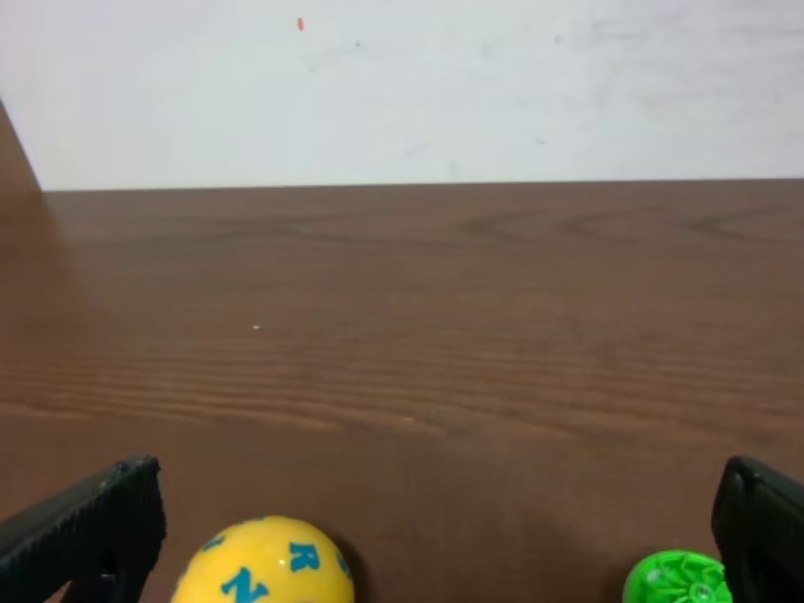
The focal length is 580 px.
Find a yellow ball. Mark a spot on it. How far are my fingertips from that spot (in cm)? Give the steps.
Where the fingertips would meet: at (423, 488), depth ~ 9.5 cm
Yellow ball: at (270, 561), depth ~ 19.8 cm
Forward = object depth - fingertip depth = 19.8 - 9.5 = 10.3 cm
Right of the fingertips ~ -5.4 cm
Down from the fingertips ~ 6.2 cm
Distance = sqrt(forward**2 + right**2 + down**2) = sqrt(10.3**2 + (-5.4)**2 + 6.2**2) = 13.2 cm
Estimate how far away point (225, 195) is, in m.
0.63
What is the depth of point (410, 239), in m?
0.51
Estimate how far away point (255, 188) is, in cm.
63.7
